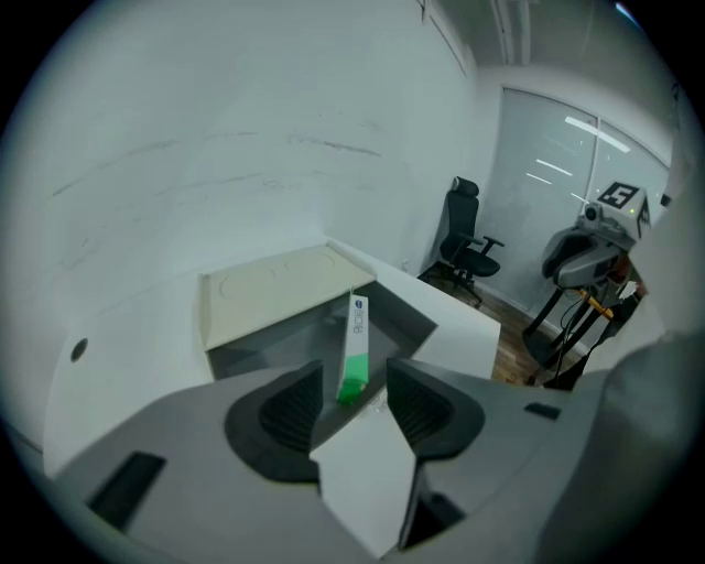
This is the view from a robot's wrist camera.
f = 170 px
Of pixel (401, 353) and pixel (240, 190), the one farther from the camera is pixel (240, 190).
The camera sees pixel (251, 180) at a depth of 340 mm.
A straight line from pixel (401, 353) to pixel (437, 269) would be 2147 mm long.
